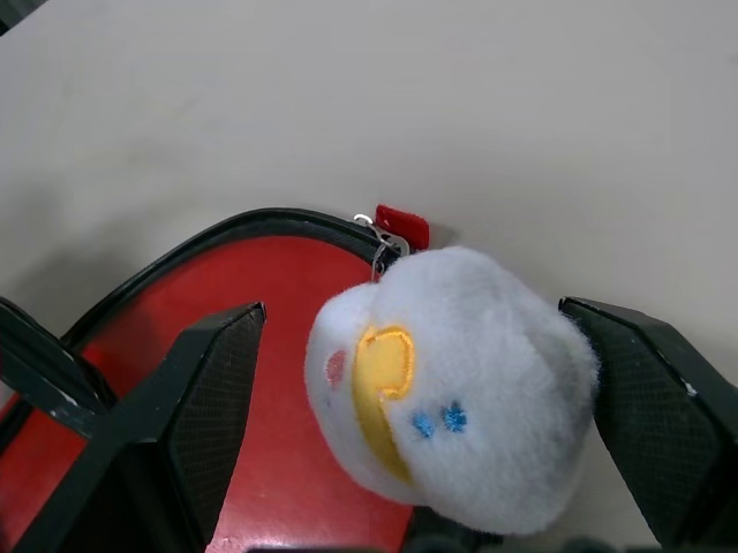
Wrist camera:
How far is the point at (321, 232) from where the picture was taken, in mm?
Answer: 182 mm
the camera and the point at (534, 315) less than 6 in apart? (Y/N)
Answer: Y
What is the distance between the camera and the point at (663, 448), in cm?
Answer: 6.8 cm
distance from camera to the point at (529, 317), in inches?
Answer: 3.4 in
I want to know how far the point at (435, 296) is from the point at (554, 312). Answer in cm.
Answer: 2.4 cm
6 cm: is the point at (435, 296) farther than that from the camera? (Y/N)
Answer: Y
